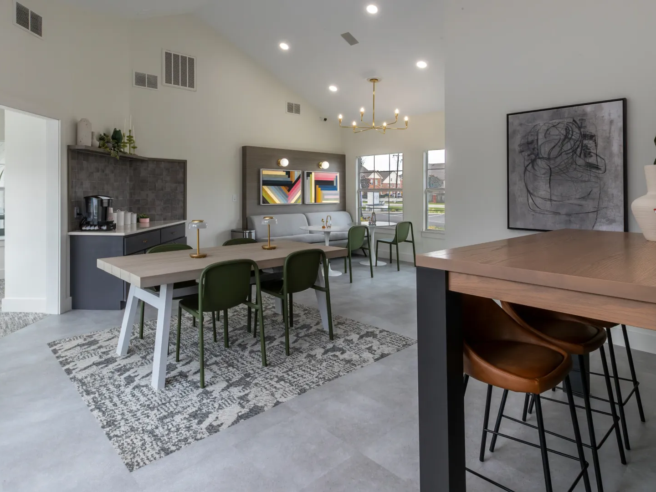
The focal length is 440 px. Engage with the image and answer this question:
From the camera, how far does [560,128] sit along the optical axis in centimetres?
367

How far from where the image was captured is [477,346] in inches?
65.0

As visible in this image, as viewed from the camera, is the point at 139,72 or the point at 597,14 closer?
the point at 597,14

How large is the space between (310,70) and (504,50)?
376 centimetres

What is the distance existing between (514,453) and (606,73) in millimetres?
2929

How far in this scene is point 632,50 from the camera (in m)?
3.34

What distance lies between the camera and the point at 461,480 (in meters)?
1.37

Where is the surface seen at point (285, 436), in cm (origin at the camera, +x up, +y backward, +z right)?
(-94, -214, -21)

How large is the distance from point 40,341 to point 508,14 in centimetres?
478

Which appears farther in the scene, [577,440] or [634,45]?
[634,45]

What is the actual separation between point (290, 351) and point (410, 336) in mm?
1065

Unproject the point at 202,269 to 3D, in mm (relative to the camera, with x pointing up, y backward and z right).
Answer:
(-152, -2732, -806)

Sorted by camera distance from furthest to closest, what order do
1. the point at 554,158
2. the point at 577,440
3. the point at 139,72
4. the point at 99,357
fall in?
the point at 139,72 > the point at 554,158 > the point at 99,357 > the point at 577,440

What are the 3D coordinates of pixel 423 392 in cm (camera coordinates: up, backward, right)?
(-45, -136, 29)

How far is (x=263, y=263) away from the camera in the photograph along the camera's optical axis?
3.18m

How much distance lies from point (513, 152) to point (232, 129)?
15.0 ft

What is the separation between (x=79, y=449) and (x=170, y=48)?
224 inches

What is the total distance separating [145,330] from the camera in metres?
3.70

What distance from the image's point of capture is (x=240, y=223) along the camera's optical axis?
7.30 meters

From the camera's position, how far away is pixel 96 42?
468 cm

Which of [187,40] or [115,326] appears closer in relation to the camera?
[115,326]

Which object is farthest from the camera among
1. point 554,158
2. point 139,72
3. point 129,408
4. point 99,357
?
point 139,72

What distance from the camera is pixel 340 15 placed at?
18.0ft
